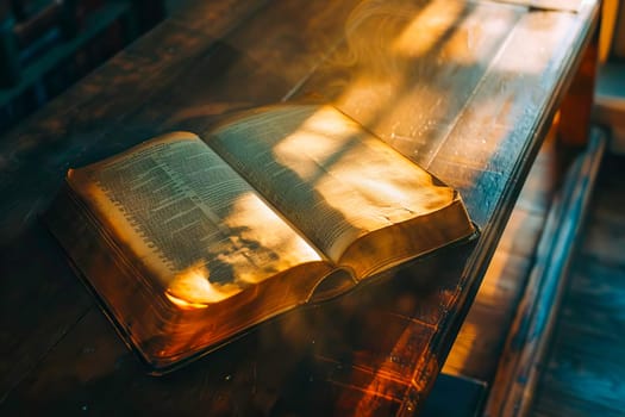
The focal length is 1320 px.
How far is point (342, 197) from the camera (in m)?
0.943
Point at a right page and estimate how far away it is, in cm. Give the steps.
Location: (341, 186)
Opposite edges: (222, 124), (450, 241)
Span in pixels = sqrt((450 - 222)^2 + (241 - 124)^2) = 256 px
Physical span ≈ 18.7 cm
Distance = focal length * physical span / span in pixels = 1320 * 18.7 / 256 = 96.4 cm
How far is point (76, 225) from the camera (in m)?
0.957
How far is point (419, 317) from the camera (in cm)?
90.9
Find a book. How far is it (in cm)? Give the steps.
Location: (245, 223)
Opposite edges: (70, 259), (456, 191)
Span in pixels = sqrt((456 - 70)^2 + (259 - 191)^2) = 392 px
Physical span ≈ 27.7 cm
Distance = focal length * physical span / span in pixels = 1320 * 27.7 / 392 = 93.3 cm
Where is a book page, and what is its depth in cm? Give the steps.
Location: (189, 218)
Opposite edges: (89, 166), (313, 261)
Span in pixels = sqrt((313 - 89)^2 + (261 - 166)^2) = 243 px
Physical span ≈ 17.1 cm
Distance = focal length * physical span / span in pixels = 1320 * 17.1 / 243 = 92.9 cm
